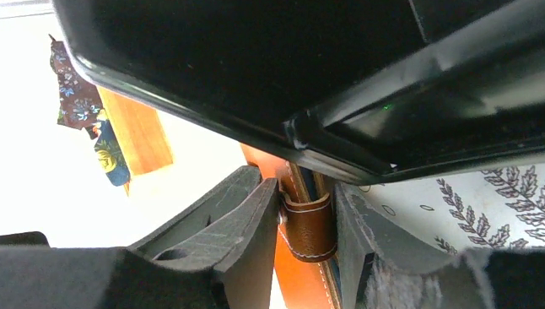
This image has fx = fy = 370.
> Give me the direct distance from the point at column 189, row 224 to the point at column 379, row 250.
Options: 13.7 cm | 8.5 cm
13.7 cm
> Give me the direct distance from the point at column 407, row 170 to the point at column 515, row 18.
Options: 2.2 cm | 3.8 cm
3.8 cm
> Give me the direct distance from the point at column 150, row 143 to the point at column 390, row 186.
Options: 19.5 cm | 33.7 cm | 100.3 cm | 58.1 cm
33.7 cm
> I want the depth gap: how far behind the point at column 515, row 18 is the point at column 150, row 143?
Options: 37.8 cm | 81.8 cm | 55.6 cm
37.8 cm
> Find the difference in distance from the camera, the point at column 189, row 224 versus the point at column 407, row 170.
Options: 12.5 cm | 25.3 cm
12.5 cm
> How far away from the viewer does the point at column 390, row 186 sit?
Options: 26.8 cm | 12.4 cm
12.4 cm
